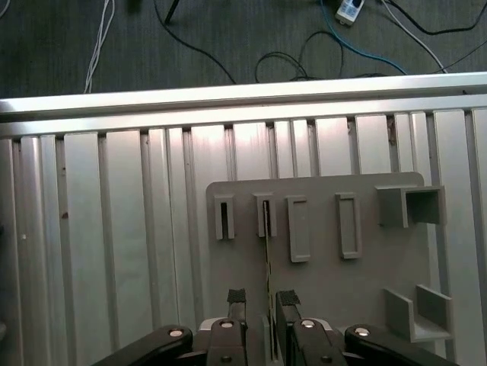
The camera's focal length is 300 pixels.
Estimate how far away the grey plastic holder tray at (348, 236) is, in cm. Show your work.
Real span ≈ 20.6 cm
Edges: (210, 265), (428, 256)
Span in the image = sqrt((428 - 210)^2 + (265 - 256)^2) = 218 px
Distance = focal length * real span / span in the image = 300 * 20.6 / 218 = 28.3 cm
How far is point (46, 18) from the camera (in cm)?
112.7
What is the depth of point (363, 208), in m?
0.282
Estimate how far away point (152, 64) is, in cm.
112.9
